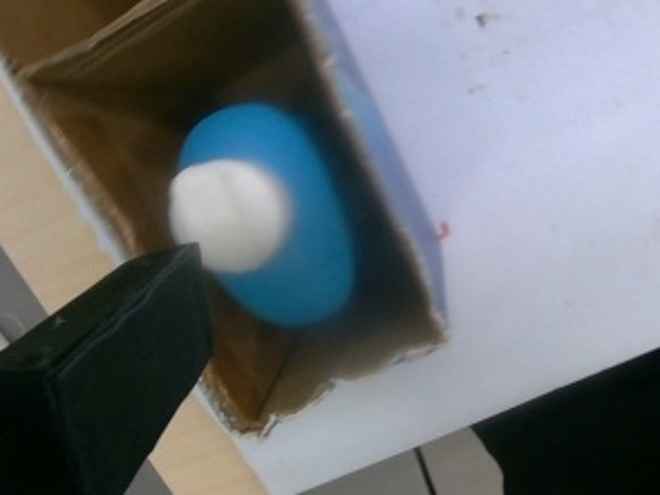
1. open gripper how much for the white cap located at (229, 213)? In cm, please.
3.2 cm
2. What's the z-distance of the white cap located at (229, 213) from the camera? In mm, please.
134 mm
